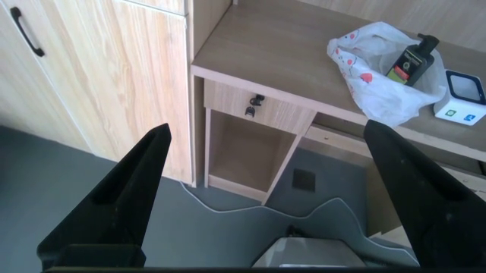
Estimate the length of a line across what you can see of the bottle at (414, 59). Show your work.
Actual size: about 6.4 cm
Edge pixels: (404, 51), (426, 68)
Size in pixels = sqrt((426 - 404)^2 + (68 - 51)^2) = 28 px
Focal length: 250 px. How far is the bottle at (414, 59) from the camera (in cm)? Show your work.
Distance = focal length * actual size / size in pixels = 250 * 6.4 / 28 = 57.1 cm
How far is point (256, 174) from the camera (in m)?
1.062
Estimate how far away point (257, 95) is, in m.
0.602
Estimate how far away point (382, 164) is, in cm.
11.5
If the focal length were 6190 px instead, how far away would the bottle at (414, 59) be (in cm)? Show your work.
Distance = focal length * actual size / size in pixels = 6190 * 6.4 / 28 = 1414.9 cm
